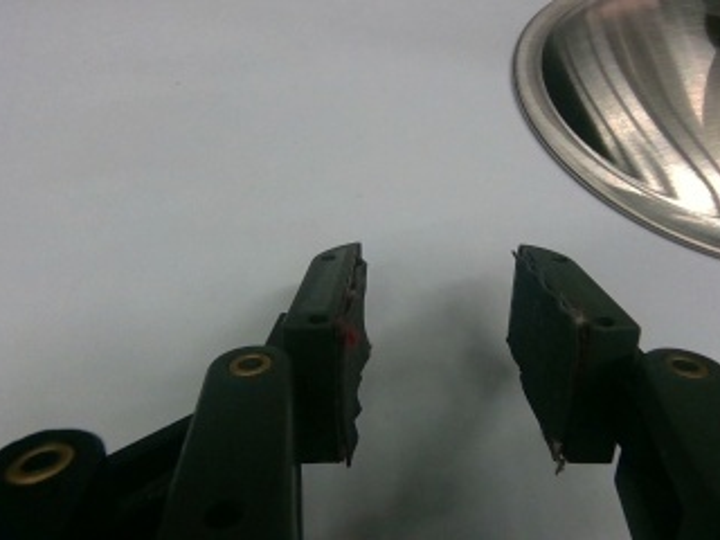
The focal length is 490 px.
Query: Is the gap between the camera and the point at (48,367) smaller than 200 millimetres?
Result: yes
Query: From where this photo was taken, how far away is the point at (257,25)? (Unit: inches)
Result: About 7.5 inches from the camera.
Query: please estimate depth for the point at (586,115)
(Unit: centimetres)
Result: It's 15.0 centimetres away.
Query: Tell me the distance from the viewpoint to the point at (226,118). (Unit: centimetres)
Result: It's about 16.2 centimetres away.
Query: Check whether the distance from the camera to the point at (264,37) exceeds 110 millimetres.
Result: yes
